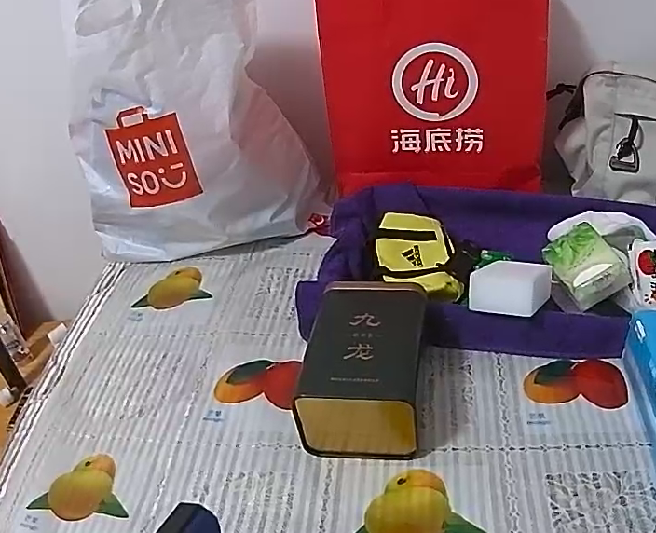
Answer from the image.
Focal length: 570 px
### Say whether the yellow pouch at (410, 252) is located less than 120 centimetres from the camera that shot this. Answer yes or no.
Yes

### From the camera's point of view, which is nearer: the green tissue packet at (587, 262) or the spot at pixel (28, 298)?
The green tissue packet at (587, 262)

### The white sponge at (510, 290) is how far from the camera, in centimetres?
40.9 centimetres

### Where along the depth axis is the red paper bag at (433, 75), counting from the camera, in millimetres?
547 millimetres

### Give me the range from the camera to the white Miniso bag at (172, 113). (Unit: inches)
19.8 inches

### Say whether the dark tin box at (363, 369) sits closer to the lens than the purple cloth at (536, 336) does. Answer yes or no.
Yes

